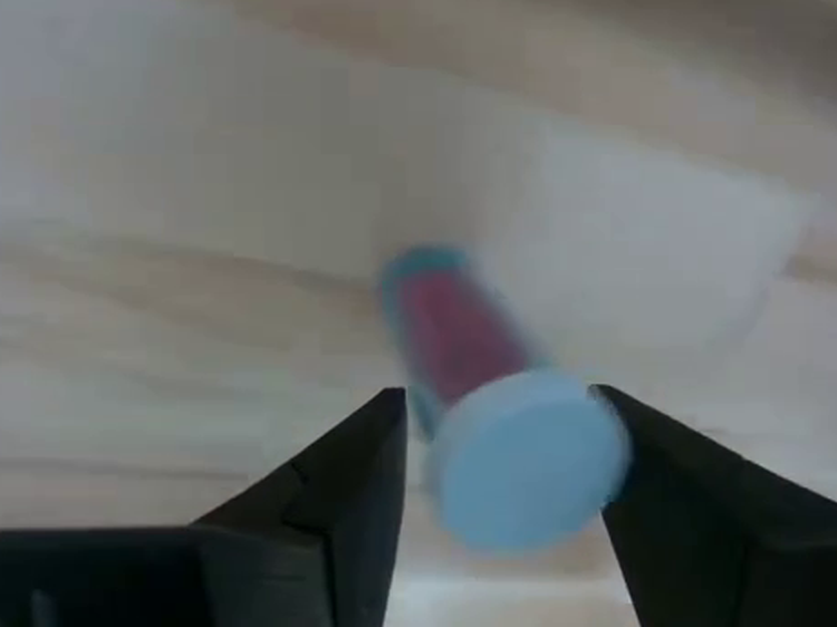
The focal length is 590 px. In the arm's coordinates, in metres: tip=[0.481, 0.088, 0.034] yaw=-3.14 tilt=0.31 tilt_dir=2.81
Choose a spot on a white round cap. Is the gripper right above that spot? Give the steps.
White round cap: at (482, 430)
Where the gripper would land: (496, 414)
Gap right in the image ≈ -0.013 m
Gap up in the image ≈ 0.019 m (measured in the arm's xy plane; from this camera angle, the point appears below the landing spot)
Image right, in the arm's axes = (cos(yaw), sin(yaw)) = (cos(-3.14), sin(-3.14)) = (-1.000, -0.002)
Image up, in the arm's axes = (-sin(yaw), cos(yaw)) = (0.002, -1.000)
Move = gap right × image right + gap up × image up = -0.013 × (-1.000, -0.002) + 0.019 × (0.002, -1.000) = (0.013, -0.019) m
Goal = tip + move = (0.481, 0.088) + (0.013, -0.019) = (0.494, 0.069) m
Distance to move = √(0.013² + (-0.019)²) = 0.023 m
Lined up (within 0.02 m)? 0.023 ≥ 0.02, so no
